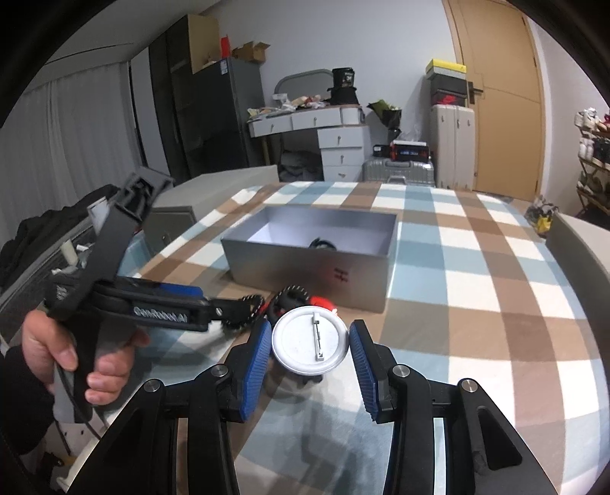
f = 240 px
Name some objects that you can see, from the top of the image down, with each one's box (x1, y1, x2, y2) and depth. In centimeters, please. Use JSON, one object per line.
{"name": "black wardrobe", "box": [149, 16, 265, 184], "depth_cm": 175.9}
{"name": "white drawer desk", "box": [249, 105, 372, 182], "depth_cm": 156.7}
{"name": "cardboard box", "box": [391, 140, 430, 163], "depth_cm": 125.9}
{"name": "silver suitcase", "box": [363, 158, 435, 187], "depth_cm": 135.5}
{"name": "gray metal box", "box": [143, 165, 278, 254], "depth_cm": 52.0}
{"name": "gray metal box", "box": [221, 205, 397, 313], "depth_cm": 19.6}

